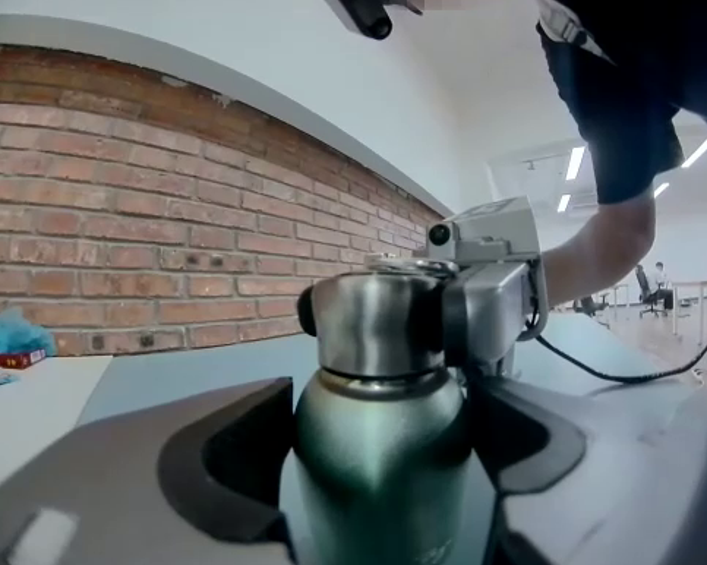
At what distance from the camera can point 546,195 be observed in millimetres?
3346

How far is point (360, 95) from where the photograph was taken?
26.79 inches

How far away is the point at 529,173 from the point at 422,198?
3.267 m

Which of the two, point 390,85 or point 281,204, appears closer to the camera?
point 281,204

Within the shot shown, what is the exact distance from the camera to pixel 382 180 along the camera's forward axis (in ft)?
3.177

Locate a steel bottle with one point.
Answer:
(379, 488)

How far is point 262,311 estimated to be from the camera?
570 millimetres

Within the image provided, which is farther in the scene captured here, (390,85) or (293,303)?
(390,85)

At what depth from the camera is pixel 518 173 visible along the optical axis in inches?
109.96

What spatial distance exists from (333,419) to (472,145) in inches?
88.47

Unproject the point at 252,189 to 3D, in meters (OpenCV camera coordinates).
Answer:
(-0.274, -0.244, 0.552)

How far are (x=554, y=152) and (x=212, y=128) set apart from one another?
2268 millimetres

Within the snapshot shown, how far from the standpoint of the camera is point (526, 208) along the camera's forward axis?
4.52 inches

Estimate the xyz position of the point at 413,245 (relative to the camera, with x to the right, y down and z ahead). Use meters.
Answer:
(0.320, -0.202, 1.148)

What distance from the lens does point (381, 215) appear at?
955 millimetres

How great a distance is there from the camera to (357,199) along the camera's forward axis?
2.781 feet

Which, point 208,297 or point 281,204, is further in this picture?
point 281,204

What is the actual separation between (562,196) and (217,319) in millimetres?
5641
